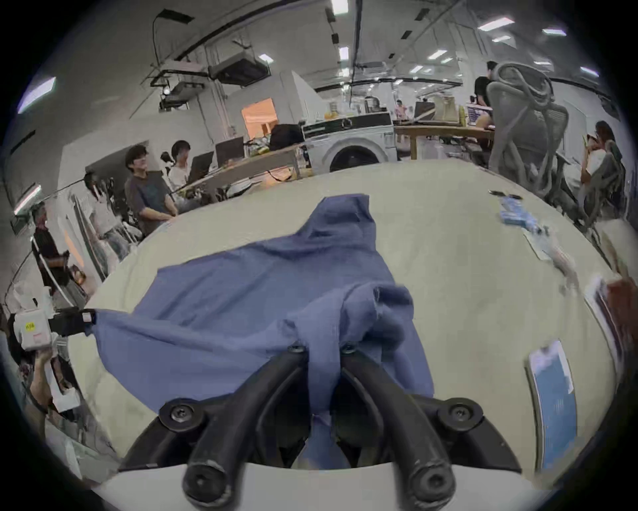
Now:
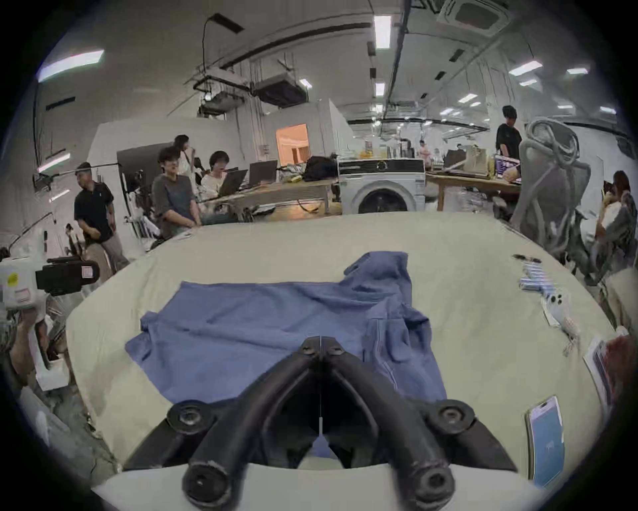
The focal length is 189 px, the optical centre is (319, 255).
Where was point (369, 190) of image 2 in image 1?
[338, 149]
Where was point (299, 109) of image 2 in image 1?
[263, 84]
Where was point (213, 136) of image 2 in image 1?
[178, 128]
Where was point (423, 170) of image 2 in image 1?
[390, 123]
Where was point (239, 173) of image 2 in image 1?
[205, 156]
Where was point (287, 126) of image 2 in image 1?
[253, 104]
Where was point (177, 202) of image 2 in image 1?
[153, 200]
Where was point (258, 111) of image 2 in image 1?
[220, 94]
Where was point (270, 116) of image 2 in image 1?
[234, 96]
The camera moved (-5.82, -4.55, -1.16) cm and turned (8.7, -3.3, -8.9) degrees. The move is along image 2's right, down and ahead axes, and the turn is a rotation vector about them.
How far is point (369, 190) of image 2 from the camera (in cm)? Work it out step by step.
Same point in image 1: (338, 149)
Lens distortion: too large to triangulate
Estimated depth ≈ 119.8 cm
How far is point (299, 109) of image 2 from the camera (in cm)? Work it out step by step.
Same point in image 1: (263, 84)
Lens distortion: too large to triangulate
Estimated depth ≈ 497.1 cm
